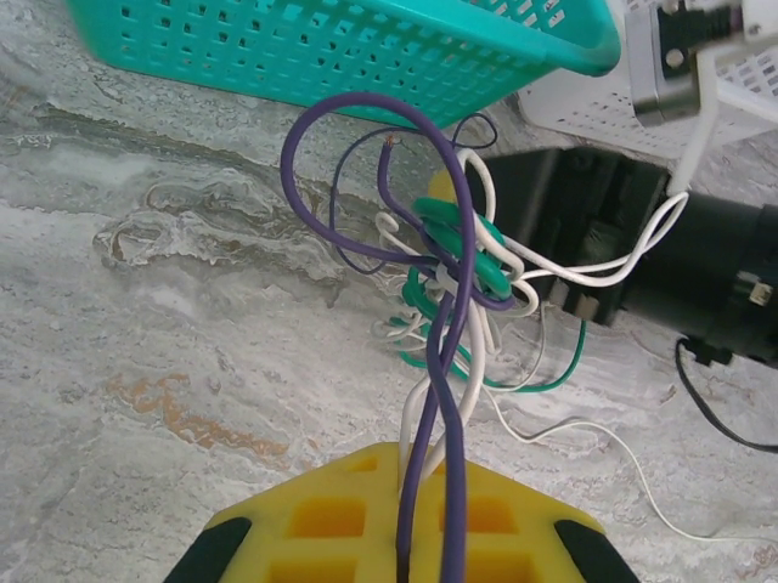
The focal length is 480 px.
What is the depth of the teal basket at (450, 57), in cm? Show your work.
Actual size ≈ 22.9 cm
Edges: (110, 63), (615, 63)
Size in pixels = 615 - 110 = 505 px
Depth = focal length · actual size / size in pixels = 480 · 22.9 / 505 = 21.8 cm
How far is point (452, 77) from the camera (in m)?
0.226
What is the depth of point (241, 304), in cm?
20.5
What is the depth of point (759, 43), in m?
0.164
